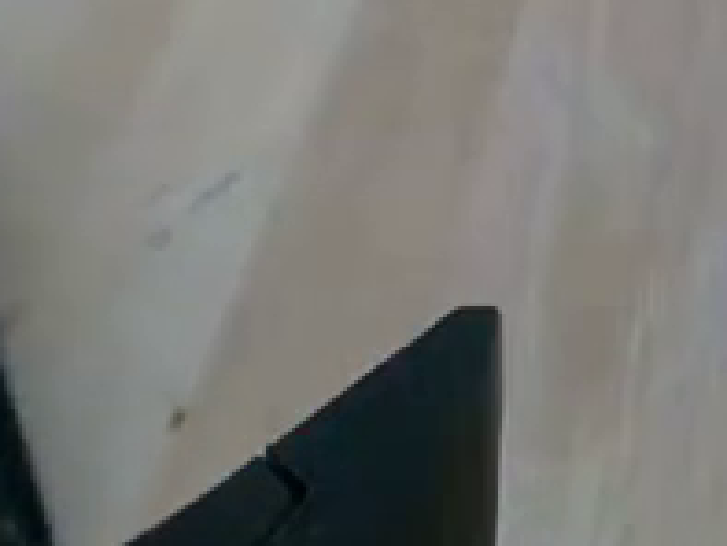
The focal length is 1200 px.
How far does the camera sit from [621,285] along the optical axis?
0.936ft

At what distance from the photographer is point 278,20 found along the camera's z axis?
0.342m

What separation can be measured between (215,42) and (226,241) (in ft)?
0.223

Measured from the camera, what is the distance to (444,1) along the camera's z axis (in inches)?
13.42

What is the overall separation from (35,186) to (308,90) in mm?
73

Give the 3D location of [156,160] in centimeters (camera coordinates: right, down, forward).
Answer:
(-5.2, -3.0, 31.8)

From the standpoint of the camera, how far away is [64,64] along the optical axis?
0.339m

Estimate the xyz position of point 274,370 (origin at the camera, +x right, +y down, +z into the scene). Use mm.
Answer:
(-19, 21, 282)

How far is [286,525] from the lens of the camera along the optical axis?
0.070 m

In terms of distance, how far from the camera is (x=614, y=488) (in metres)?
0.258

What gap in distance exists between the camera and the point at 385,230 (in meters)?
0.300

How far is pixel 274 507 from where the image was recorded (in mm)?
72

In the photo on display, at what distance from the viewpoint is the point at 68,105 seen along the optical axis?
33.1 centimetres

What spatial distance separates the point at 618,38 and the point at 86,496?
0.179m

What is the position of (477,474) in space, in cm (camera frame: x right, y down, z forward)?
(0.9, 1.5, 9.3)

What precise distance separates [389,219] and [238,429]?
0.208 feet
